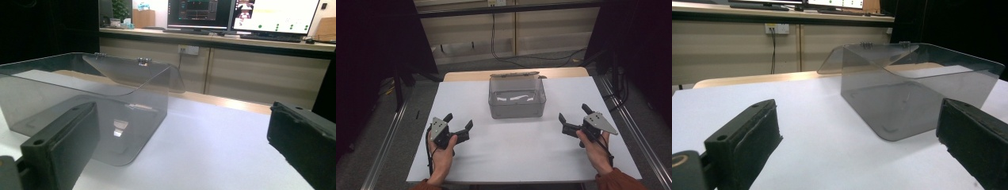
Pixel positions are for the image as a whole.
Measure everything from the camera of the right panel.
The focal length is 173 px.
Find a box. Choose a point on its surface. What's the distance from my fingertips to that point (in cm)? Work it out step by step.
Where the fingertips would meet: pixel (854, 106), depth ~ 11.4 cm
Box: pixel (914, 91), depth ~ 20.8 cm
Ahead = object depth - fingertip depth = 20.8 - 11.4 = 9.4 cm
Right of the fingertips ~ 8.0 cm
Down from the fingertips ~ -1.2 cm
Distance = sqrt(ahead**2 + right**2 + down**2) = sqrt(9.4**2 + 8.0**2 + (-1.2)**2) = 12.4 cm
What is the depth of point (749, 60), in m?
1.316
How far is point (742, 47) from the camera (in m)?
1.253
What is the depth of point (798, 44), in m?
1.436
